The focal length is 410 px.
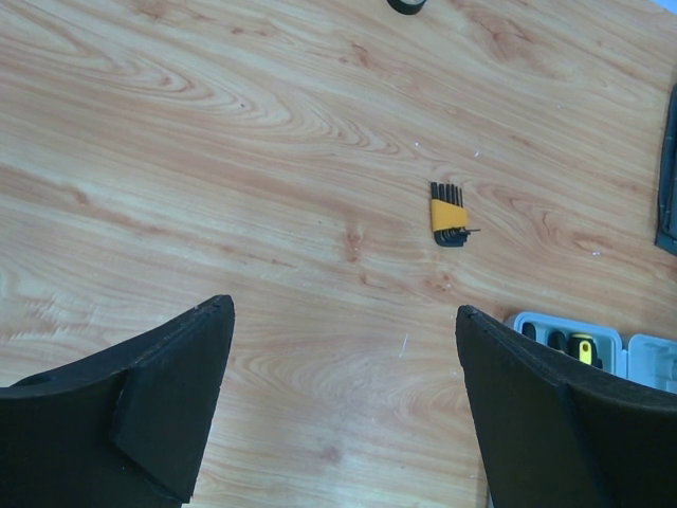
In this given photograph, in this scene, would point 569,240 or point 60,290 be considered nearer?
point 60,290

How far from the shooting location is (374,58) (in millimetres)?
390

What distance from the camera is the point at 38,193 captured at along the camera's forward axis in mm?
294

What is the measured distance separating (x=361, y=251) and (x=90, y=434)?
0.967 ft

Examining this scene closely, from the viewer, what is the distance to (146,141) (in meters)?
0.32

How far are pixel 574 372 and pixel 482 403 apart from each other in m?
0.04

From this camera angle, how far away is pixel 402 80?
39.4 cm

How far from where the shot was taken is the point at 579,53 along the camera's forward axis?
1.526ft

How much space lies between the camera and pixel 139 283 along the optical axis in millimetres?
303

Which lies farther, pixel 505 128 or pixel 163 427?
pixel 505 128

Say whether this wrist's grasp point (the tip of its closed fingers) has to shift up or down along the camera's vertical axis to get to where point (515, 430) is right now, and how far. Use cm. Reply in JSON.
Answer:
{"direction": "down", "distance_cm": 2.1}

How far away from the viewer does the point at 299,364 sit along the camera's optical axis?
12.81 inches

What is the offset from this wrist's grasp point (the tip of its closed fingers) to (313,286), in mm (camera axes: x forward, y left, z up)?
(189, 25, -5)

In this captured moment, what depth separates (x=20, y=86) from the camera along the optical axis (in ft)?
0.99

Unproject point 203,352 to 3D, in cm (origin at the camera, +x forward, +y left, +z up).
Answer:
(12.0, 4.1, -2.8)

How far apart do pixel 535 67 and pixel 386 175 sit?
0.742ft

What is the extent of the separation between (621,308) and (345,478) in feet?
1.07

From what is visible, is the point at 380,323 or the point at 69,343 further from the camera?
the point at 380,323

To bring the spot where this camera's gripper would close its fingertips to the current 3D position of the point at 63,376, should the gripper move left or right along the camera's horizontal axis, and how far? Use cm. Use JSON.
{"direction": "left", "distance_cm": 5.1}

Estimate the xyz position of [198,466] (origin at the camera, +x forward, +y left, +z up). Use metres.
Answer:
(0.119, 0.043, -0.061)

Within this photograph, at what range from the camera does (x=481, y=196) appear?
398mm

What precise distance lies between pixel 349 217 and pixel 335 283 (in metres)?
0.06

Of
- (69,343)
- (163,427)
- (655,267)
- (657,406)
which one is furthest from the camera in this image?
(655,267)

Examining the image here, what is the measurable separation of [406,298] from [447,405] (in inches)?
3.86

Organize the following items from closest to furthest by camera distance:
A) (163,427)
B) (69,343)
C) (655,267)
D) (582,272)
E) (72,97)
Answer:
(163,427) → (69,343) → (72,97) → (582,272) → (655,267)

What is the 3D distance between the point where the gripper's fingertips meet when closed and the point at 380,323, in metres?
0.21

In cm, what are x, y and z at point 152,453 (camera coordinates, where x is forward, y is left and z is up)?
(9.0, 4.2, -4.3)
